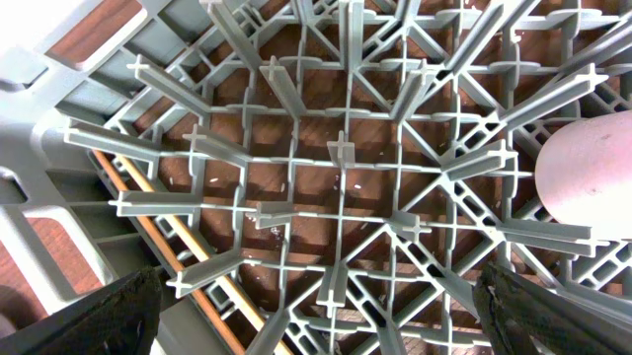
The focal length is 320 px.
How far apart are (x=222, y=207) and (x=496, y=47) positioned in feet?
0.769

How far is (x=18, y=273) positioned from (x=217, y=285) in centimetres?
18.7

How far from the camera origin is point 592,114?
0.712ft

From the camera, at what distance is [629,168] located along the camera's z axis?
147 mm

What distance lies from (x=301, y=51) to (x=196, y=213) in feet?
0.483

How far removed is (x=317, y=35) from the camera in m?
0.243

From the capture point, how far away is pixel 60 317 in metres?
0.064

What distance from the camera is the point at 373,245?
0.233m

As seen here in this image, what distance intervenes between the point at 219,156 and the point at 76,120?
81mm

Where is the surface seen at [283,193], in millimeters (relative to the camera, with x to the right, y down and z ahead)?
(-23, 14, 252)

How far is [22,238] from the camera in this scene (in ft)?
0.548

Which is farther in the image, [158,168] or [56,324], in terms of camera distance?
[158,168]

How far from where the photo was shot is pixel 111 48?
21.2 centimetres

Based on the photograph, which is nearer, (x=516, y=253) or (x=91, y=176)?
(x=516, y=253)

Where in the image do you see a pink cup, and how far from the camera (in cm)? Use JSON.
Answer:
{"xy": [588, 168], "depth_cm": 16.8}

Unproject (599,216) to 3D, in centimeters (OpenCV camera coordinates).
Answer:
(15.4, 2.2, 17.0)

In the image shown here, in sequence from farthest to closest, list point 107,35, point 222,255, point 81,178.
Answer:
point 107,35 > point 81,178 > point 222,255

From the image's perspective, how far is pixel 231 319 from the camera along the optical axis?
0.234m
